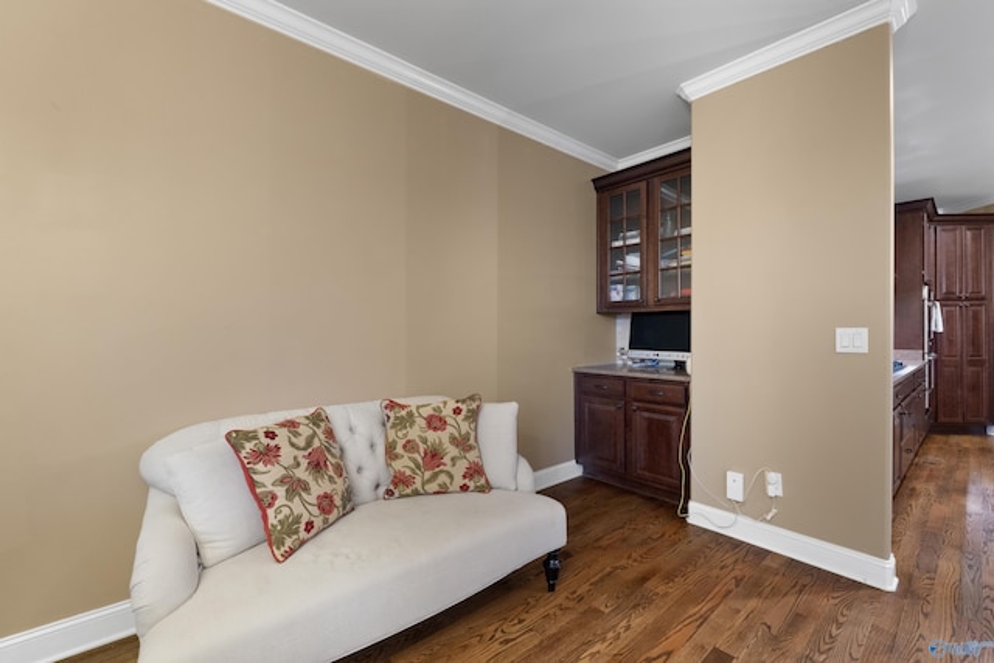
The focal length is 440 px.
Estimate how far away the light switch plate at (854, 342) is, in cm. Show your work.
Edges: (834, 340), (868, 340)
Real span: about 16.1 cm
Span in pixels = 868 - 834 = 34 px
Distance = focal length * real span / span in pixels = 440 * 16.1 / 34 = 208.4 cm
